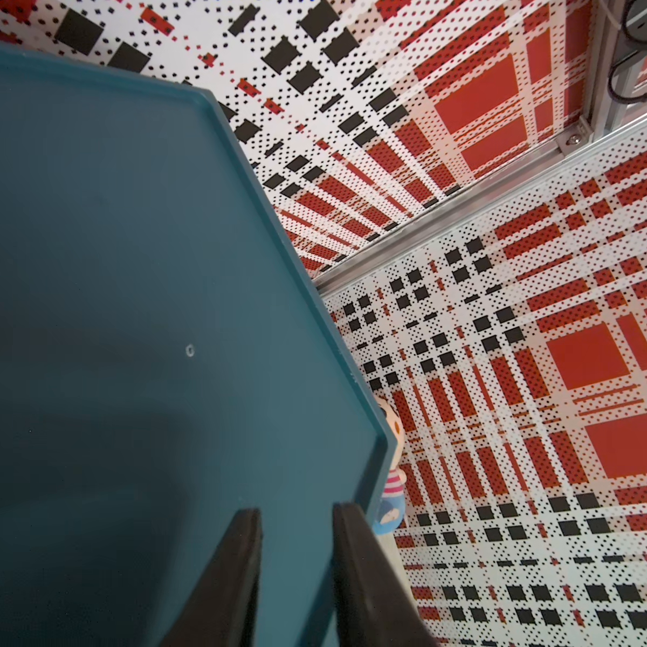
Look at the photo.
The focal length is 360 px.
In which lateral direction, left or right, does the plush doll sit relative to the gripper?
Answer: right
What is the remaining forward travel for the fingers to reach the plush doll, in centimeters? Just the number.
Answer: 25.8
